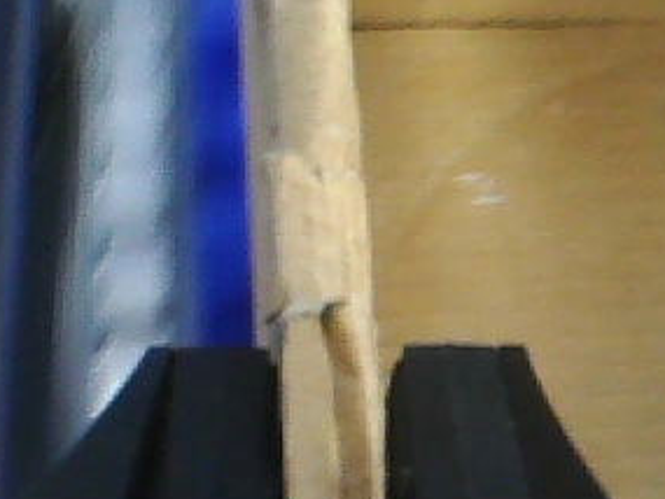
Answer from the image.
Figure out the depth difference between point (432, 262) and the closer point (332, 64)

19.9 cm

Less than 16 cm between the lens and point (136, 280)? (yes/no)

no

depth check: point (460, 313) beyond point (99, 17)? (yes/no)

no

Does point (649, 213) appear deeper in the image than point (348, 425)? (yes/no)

yes

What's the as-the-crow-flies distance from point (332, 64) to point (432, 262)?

20.2 cm

